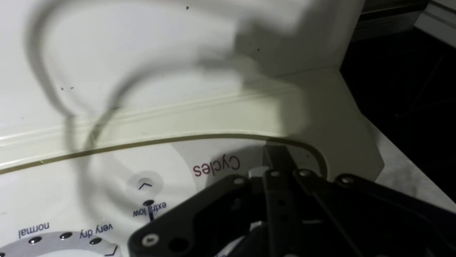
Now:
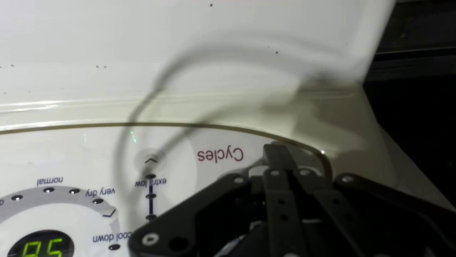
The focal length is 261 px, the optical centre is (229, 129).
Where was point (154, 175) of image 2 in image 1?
[152, 201]
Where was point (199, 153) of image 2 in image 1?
[195, 168]
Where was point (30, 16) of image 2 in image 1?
out of view
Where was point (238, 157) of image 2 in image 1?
[235, 165]
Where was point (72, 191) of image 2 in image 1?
[63, 236]
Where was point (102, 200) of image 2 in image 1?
[100, 239]
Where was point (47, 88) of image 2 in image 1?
[2, 121]
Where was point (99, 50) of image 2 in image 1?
[60, 70]
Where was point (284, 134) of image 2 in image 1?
[277, 134]
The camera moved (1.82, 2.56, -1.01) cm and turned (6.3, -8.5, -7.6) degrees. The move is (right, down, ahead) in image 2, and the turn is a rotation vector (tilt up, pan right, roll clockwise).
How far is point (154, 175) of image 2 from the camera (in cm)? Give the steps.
Match in image 1: (152, 201)
Lens distortion: small
Without the rotation = (152, 201) rotated by (-6.3, 8.5, 7.6) degrees = (180, 221)
Parallax in y = 221 - 175 = 46 px
Pixels from centre = 221 - 129 = 92 px
Depth = (focal length * move down - pixels from centre * move ahead) / parallax = (261 * 2.56 - 92 * (-1.01)) / 46 = (668.16 - (-92.92)) / 46 = 761.08 / 46 = 16.5 cm
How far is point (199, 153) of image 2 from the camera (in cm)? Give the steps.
Match in image 1: (195, 168)
Lens distortion: small
Without the rotation = (195, 168) rotated by (-6.3, 8.5, 7.6) degrees = (227, 195)
Parallax in y = 195 - 153 = 42 px
Pixels from centre = 195 - 129 = 66 px
Depth = (focal length * move down - pixels from centre * move ahead) / parallax = (261 * 2.56 - 66 * (-1.01)) / 42 = (668.16 - (-66.66)) / 42 = 734.82 / 42 = 17.5 cm
